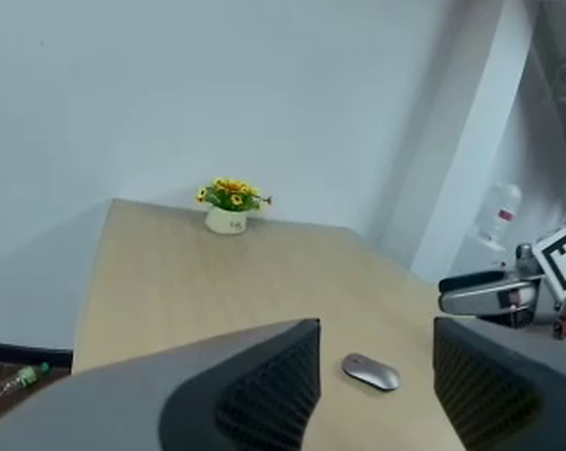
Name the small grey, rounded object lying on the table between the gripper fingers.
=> A computer mouse
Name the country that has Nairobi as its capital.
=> Nairobi is the capital of Kenya.
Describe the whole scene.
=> A light wooden table stands against a pale wall, with a small pot of yellow flowers near its far edge and a computer mouse closer to the camera. Two dark gripper fingers reach in from the bottom of the view. On the right are a white pillar, part of another mechanical device and a water bottle in the background.
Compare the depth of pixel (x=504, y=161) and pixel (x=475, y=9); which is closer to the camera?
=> pixel (x=475, y=9)
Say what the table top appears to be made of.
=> Light-coloured wood
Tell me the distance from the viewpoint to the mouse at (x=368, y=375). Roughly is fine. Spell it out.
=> forty-three centimetres
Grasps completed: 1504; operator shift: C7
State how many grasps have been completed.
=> 1504 grasps
